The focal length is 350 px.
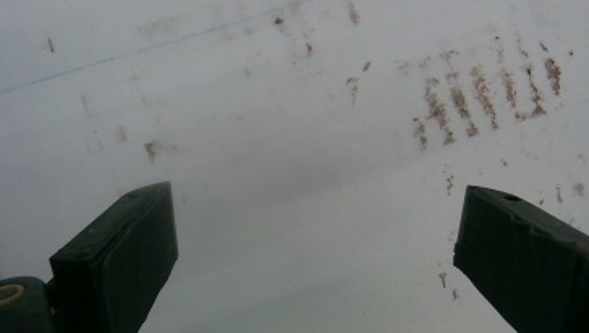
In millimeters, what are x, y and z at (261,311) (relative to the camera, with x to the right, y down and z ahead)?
(-15, 66, 157)

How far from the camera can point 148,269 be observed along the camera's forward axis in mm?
82

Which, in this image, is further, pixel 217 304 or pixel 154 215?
pixel 217 304

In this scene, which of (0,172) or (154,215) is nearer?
(154,215)

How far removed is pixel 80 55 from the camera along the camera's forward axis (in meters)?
0.14

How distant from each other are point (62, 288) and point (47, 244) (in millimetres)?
108

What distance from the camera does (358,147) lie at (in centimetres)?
15.6

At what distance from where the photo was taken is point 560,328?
0.216ft

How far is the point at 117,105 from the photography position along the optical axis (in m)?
0.14

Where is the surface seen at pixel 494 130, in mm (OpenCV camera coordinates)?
(90, -16, 162)

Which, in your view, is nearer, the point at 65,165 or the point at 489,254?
the point at 489,254

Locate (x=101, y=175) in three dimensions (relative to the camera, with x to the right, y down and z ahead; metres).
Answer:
(-0.083, 0.004, 0.146)

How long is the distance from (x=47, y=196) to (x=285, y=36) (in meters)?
0.12

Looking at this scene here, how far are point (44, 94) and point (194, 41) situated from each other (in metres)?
0.07

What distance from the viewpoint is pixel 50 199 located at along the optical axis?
0.474 feet

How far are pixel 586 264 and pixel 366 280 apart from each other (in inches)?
4.19

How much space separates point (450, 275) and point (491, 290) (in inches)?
3.40

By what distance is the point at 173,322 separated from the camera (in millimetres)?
153

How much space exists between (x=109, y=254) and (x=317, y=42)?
120 millimetres

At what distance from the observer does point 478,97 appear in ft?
0.53

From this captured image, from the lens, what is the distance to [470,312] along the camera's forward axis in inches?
6.58
